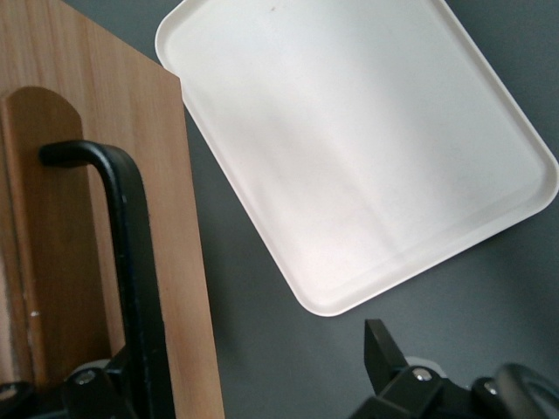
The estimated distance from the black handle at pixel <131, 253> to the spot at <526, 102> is 13.8 inches.
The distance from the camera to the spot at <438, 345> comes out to 13.0 inches.
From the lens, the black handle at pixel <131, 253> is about 4.3 inches away.
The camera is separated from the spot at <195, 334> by 8.1 inches.
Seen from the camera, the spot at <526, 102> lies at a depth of 11.9 inches.
